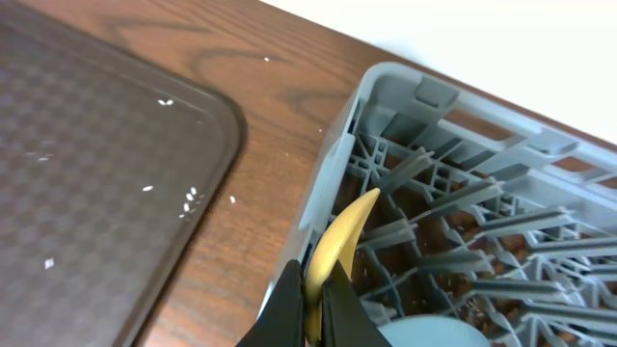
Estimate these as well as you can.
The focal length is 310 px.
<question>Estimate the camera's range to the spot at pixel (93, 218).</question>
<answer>25.1 cm.</answer>
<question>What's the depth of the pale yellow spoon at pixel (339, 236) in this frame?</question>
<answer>9.0 cm.</answer>
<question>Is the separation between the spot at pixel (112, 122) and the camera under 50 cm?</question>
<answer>Yes.</answer>
